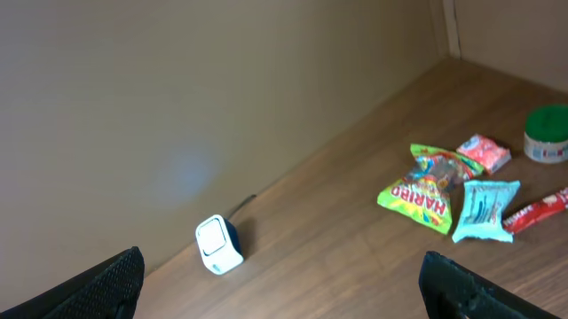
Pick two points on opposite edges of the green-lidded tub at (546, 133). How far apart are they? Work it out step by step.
True span: about 10.2 cm
Opposite edges: (545, 105), (545, 162)
Span in the image = 162 - 105 = 57 px
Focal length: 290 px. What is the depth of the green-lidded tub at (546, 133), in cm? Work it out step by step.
Depth = focal length * true span / span in the image = 290 * 10.2 / 57 = 51.9 cm
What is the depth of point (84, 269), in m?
0.794
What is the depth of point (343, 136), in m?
0.804
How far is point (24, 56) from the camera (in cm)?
48.5
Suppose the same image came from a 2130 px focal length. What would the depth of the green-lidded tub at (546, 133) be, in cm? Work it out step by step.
Depth = focal length * true span / span in the image = 2130 * 10.2 / 57 = 381.2 cm
